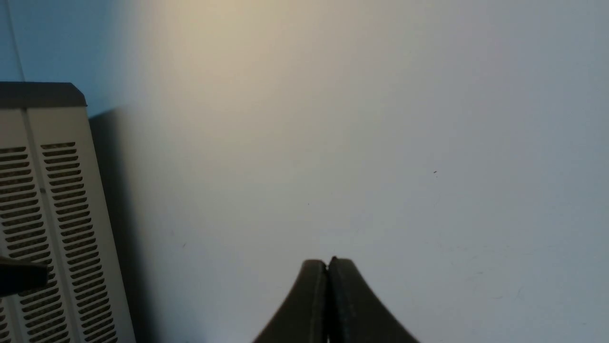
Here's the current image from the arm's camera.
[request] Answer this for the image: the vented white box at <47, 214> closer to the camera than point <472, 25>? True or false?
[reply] False
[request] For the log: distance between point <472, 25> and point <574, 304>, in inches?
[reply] 12
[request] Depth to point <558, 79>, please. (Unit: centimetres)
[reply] 41
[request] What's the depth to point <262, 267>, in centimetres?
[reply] 68
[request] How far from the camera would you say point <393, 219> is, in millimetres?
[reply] 540
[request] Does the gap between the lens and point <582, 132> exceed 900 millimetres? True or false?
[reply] False
